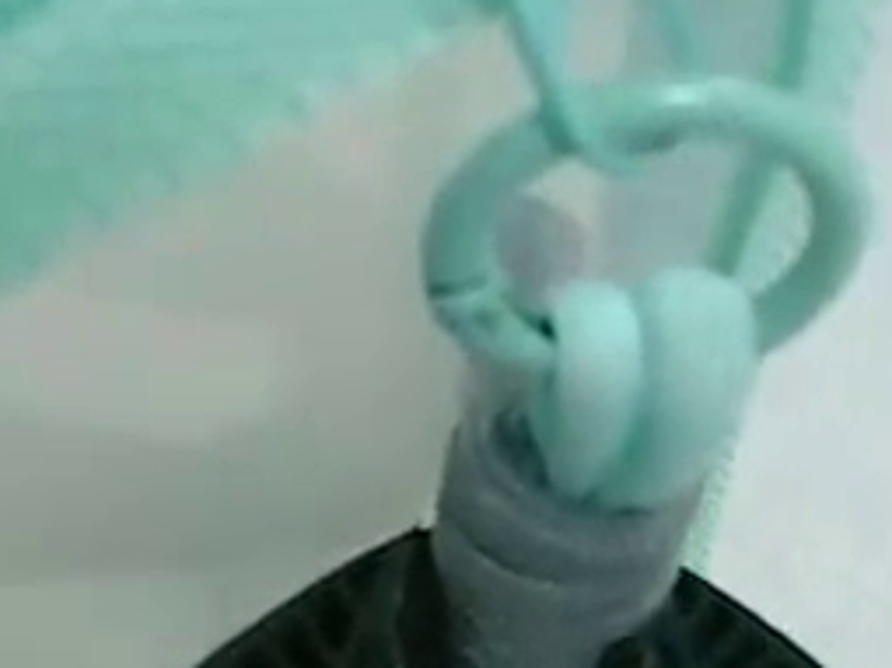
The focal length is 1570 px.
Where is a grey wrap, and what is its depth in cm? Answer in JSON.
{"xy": [550, 582], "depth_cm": 12.9}
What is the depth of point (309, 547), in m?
0.31
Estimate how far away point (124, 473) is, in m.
0.32
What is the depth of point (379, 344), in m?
0.33
